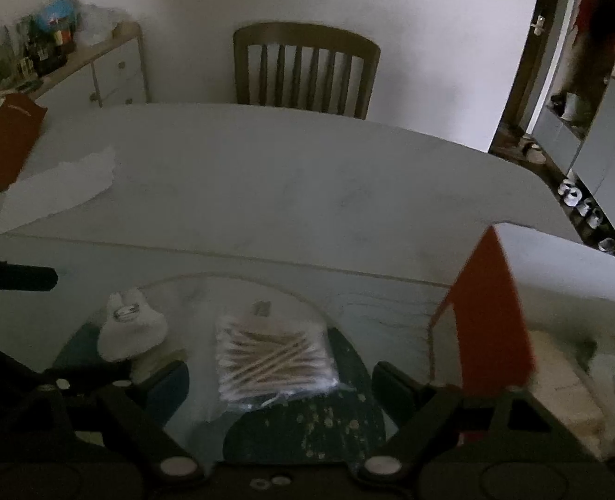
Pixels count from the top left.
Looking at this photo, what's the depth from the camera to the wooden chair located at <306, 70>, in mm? 1016mm
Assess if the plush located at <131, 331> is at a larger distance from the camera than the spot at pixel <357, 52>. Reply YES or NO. NO
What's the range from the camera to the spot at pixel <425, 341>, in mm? 246mm
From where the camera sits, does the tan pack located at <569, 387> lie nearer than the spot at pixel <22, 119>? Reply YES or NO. YES
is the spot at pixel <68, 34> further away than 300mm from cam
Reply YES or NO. YES
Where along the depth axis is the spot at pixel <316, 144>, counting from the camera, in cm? 41.7cm
